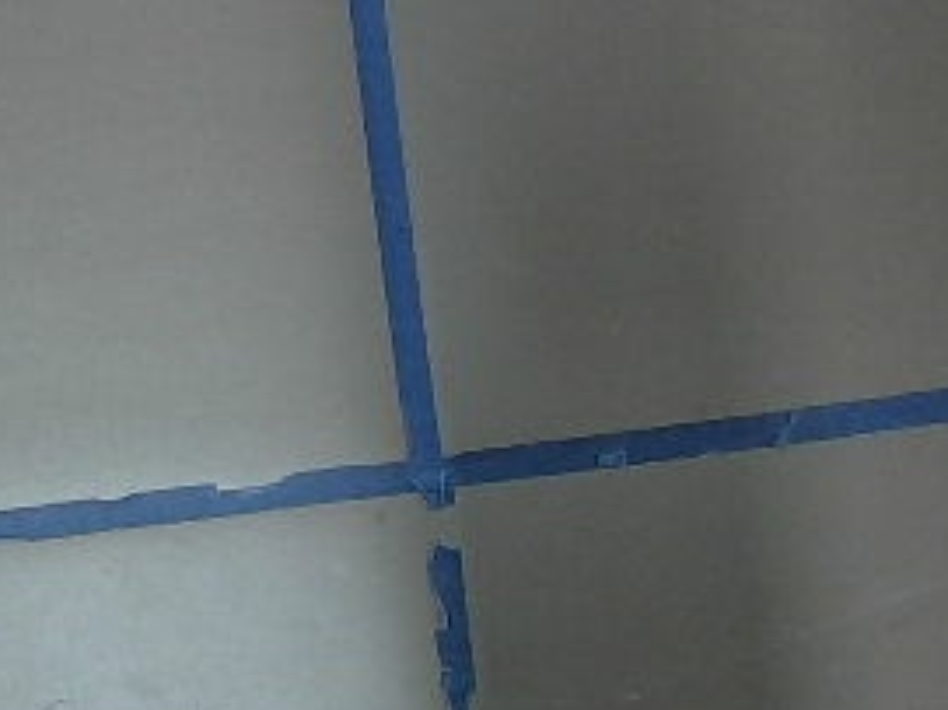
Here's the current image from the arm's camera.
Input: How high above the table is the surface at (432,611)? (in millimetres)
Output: about 0 mm
